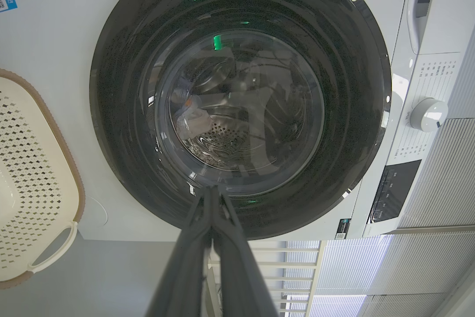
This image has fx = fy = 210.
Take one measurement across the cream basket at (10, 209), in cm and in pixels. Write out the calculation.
True span ~ 29.4 cm
Edges: (10, 71), (10, 286)
Span in the image = 286 - 71 = 215 px
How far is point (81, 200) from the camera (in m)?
0.41
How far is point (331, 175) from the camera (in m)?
0.35
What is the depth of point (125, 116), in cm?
32.6
